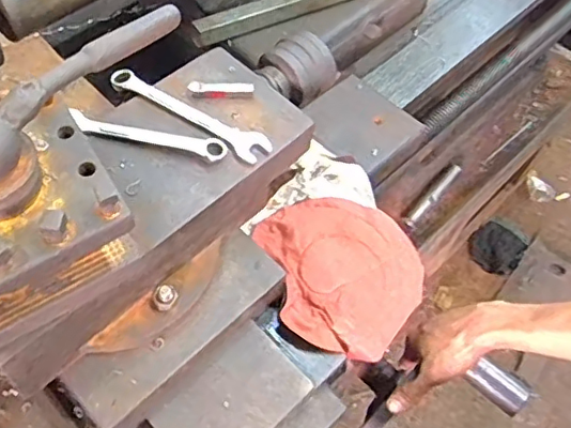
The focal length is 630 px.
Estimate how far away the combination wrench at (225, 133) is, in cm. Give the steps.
Edges: (110, 78), (268, 154)
Real size across the view ≈ 16.4 cm
Size in pixels = √((268 − 110)² + (154 − 78)²) = 175 px
Depth = focal length × real size / size in pixels = 630 × 16.4 / 175 = 59.0 cm
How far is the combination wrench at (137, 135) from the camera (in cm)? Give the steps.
Edges: (72, 120), (227, 153)
Real size across the view ≈ 14.2 cm
Size in pixels = √((227 − 72)² + (153 − 120)²) = 158 px
Depth = focal length × real size / size in pixels = 630 × 14.2 / 158 = 56.6 cm
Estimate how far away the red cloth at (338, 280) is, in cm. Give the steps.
Edges: (254, 242), (412, 242)
Real size across the view ≈ 16.2 cm
Size in pixels = 412 − 254 = 158 px
Depth = focal length × real size / size in pixels = 630 × 16.2 / 158 = 64.6 cm
